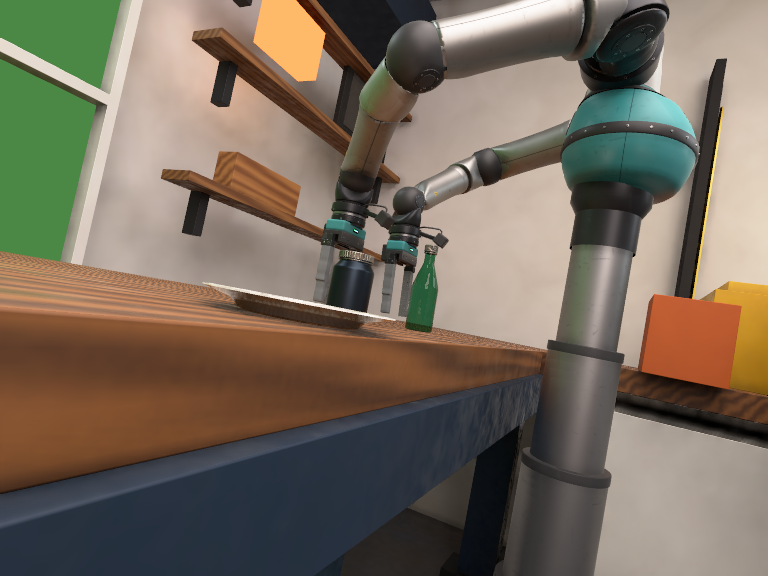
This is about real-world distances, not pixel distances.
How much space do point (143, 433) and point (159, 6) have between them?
2.04m

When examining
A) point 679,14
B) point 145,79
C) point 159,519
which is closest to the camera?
point 159,519

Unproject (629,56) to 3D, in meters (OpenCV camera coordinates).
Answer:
(0.355, -0.335, 0.678)

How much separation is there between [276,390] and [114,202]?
172.8 cm

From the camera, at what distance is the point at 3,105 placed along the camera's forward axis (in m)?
1.33

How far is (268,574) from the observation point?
297 millimetres

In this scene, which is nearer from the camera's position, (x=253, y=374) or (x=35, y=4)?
(x=253, y=374)

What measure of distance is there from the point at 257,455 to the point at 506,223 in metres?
2.48

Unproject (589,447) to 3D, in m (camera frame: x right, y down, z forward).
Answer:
(0.316, 0.245, 0.721)

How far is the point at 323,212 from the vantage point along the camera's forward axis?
2884 mm

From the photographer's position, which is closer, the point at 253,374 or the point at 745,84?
the point at 253,374

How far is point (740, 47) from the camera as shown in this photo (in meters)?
2.22

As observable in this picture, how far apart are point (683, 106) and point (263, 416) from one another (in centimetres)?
269.8

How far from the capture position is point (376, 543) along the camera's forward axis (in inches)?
84.75

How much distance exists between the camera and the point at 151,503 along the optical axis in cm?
20.9

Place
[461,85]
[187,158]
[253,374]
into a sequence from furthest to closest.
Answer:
[461,85]
[187,158]
[253,374]

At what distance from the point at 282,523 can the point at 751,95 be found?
2.78 meters

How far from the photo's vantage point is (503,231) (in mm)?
2595

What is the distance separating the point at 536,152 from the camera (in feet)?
3.43

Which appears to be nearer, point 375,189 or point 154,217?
point 154,217

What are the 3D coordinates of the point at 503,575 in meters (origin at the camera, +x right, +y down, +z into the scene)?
(0.195, 0.470, 0.767)

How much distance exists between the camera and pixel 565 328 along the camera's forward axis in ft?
2.53

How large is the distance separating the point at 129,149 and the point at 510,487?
201.5 cm
